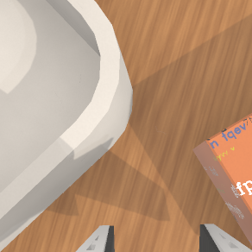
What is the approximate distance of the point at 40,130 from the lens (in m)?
0.16

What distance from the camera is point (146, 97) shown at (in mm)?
159

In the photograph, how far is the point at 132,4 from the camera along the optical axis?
170mm

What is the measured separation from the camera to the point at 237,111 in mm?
151

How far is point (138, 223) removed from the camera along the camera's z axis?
0.481 feet

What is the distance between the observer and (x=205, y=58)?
6.23 inches

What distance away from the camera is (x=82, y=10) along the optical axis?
117 mm

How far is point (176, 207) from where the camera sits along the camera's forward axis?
0.477ft

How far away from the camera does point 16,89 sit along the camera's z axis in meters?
0.17
